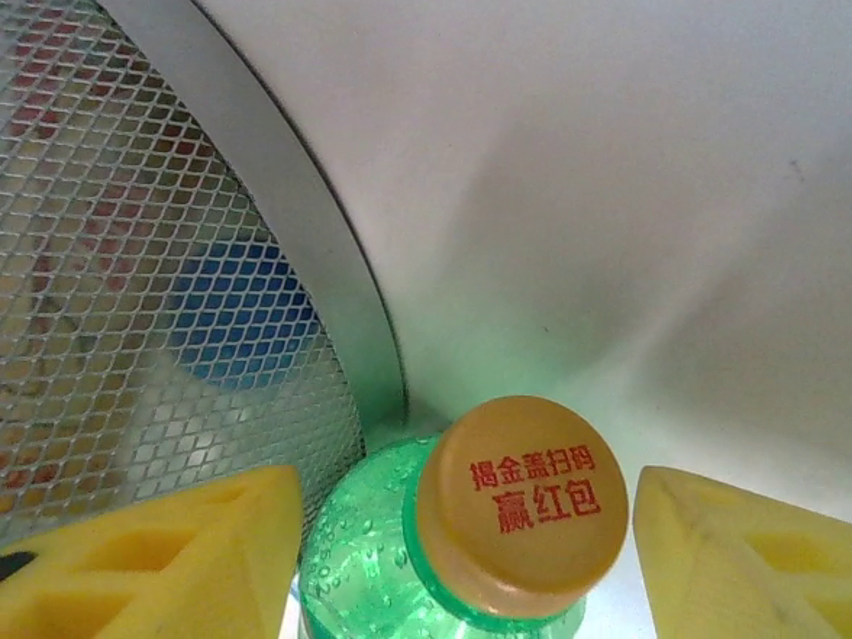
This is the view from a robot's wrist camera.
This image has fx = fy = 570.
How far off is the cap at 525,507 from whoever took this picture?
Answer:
0.074 m
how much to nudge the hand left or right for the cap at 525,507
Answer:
Right by 0.007 m
